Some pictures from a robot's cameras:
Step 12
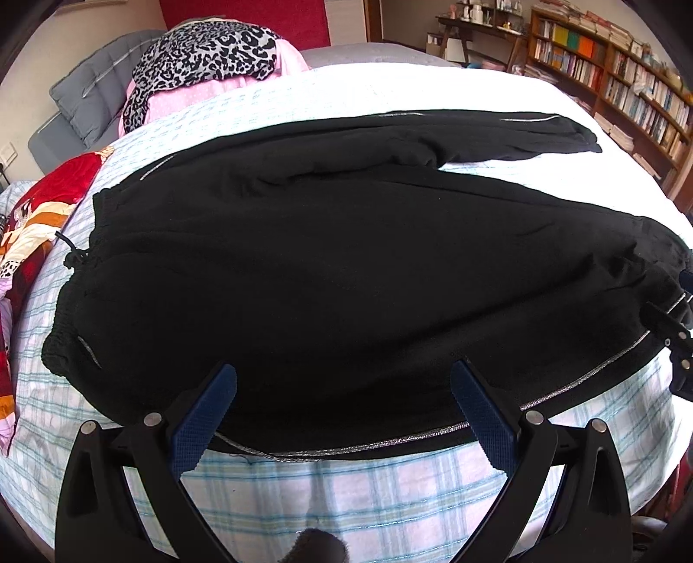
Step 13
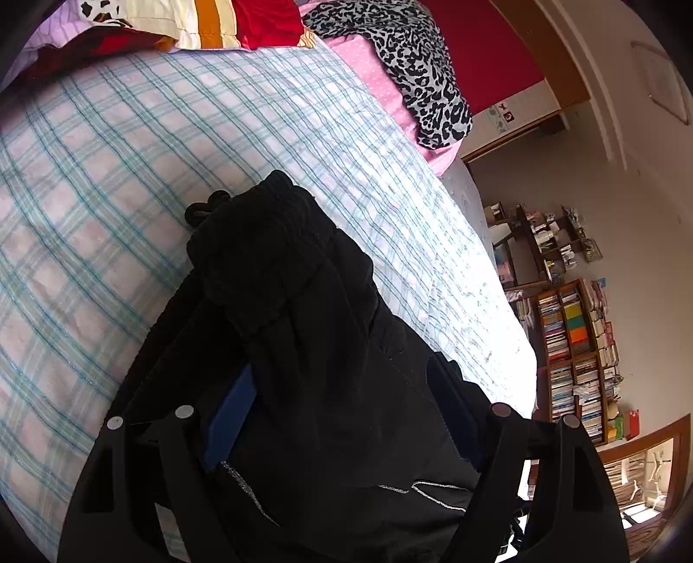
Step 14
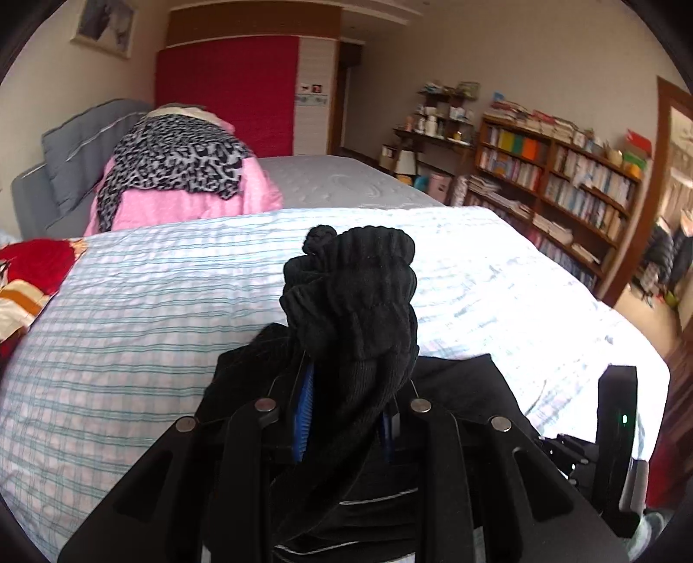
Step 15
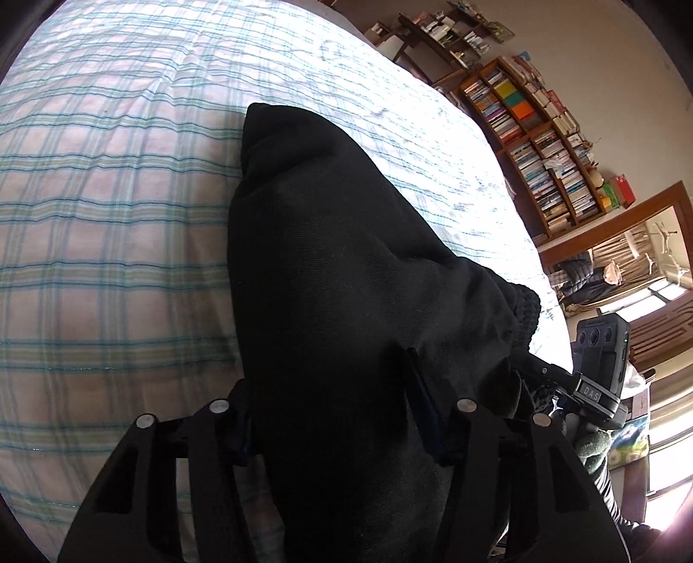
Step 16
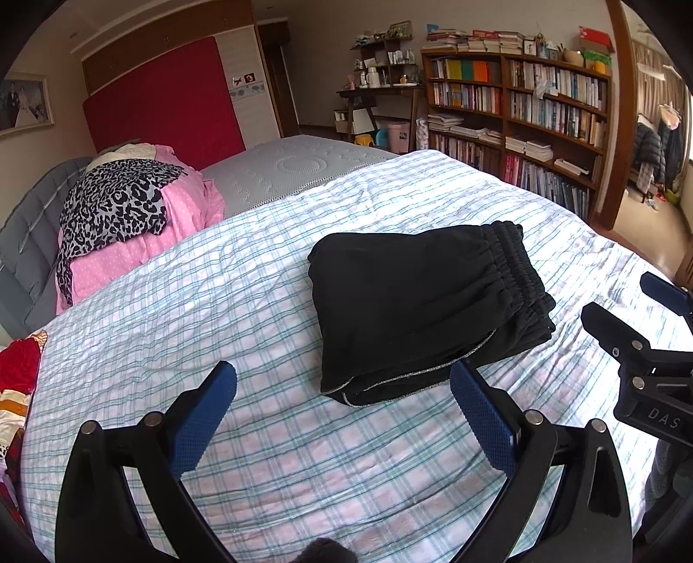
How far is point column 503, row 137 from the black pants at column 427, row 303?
Approximately 203.3 cm
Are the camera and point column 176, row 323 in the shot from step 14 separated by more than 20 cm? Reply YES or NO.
YES
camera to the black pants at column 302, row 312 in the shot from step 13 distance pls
Approximately 14.4 cm
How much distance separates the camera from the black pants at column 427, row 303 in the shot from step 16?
Approximately 25.6 cm
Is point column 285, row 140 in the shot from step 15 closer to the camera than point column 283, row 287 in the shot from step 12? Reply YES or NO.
YES
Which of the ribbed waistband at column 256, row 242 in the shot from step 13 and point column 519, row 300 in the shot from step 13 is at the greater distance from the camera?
Point column 519, row 300 in the shot from step 13
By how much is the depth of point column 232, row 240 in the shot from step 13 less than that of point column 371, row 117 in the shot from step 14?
386.5 cm
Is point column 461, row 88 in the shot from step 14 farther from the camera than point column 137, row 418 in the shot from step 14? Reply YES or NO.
YES
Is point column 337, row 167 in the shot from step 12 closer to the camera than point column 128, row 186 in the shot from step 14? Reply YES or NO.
YES
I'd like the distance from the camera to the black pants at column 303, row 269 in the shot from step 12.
Approximately 18.1 cm
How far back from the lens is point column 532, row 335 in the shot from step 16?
Approximately 23.7 cm
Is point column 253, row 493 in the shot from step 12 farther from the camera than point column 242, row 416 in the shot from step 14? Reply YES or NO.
YES
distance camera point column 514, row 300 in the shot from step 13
Approximately 240.4 cm
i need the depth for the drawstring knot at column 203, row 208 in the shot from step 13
Approximately 13.6 cm
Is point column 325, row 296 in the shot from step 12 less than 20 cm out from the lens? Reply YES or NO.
YES
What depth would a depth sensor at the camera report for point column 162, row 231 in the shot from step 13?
Approximately 12.3 cm
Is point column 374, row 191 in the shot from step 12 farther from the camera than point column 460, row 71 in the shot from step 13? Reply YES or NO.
NO
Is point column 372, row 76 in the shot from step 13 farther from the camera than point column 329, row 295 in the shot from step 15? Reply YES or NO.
YES
